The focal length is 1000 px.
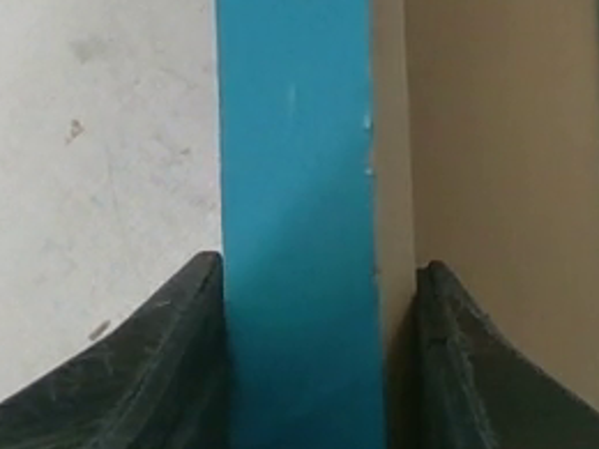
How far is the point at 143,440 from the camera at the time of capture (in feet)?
0.281

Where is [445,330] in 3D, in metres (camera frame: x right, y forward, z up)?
(0.016, 0.111, -0.012)

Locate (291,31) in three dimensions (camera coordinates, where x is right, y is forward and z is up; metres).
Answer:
(-0.001, 0.116, 0.023)

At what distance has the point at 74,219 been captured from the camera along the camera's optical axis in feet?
1.533

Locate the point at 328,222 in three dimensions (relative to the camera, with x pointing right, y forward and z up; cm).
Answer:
(0.4, 11.6, 0.0)

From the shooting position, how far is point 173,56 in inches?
18.06

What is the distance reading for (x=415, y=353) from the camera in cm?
12.8

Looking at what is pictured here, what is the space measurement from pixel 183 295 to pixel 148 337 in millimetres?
15

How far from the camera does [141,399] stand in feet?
0.302

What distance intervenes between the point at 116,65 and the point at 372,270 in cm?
36.8

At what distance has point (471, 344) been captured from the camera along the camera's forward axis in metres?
0.106

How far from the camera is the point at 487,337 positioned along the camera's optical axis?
108 millimetres

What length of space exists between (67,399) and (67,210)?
38.5 centimetres

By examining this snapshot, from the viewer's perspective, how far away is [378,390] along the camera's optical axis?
0.116 metres

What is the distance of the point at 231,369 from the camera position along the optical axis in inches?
4.62
